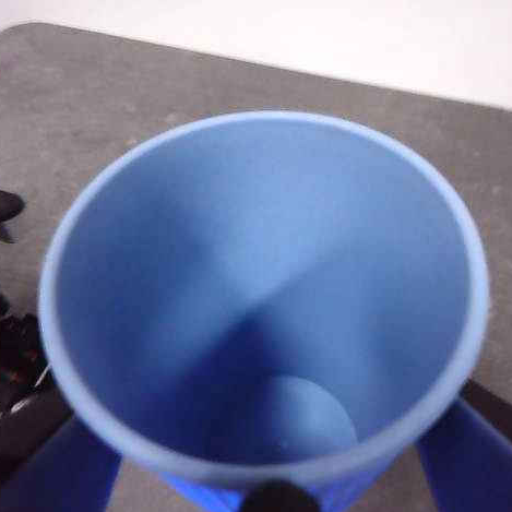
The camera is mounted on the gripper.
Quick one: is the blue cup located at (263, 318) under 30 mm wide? no
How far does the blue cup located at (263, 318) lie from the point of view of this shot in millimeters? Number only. 148
